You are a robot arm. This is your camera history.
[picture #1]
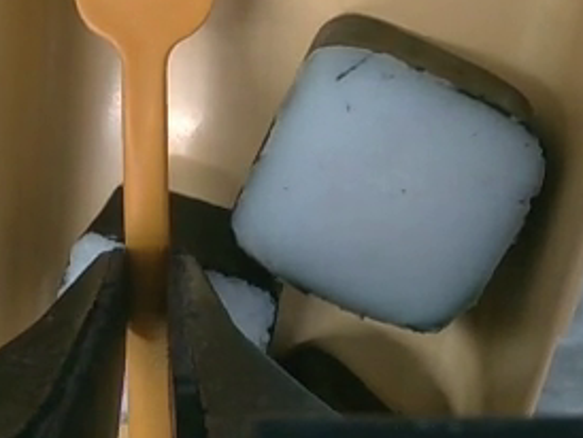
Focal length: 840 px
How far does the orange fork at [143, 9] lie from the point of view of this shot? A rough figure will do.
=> 0.13 m
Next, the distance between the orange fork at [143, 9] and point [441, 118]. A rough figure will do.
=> 0.05 m
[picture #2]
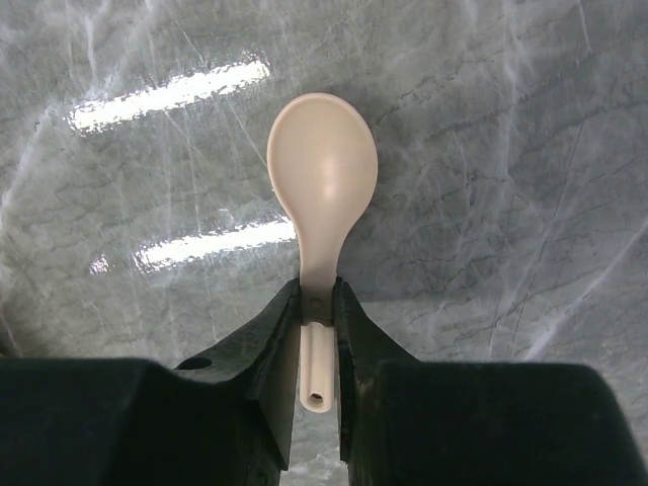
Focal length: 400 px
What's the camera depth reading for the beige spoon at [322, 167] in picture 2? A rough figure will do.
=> 0.12 m
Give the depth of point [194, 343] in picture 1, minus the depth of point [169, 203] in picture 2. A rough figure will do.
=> -0.04 m
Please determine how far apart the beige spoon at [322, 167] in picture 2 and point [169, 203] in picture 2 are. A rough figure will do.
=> 0.06 m
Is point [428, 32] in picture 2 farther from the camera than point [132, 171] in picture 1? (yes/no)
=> No
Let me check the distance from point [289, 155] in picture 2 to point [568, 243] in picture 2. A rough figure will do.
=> 0.10 m
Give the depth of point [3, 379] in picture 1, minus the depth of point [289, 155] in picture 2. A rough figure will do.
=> -0.04 m
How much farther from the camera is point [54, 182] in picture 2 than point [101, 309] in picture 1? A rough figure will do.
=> 0.03 m
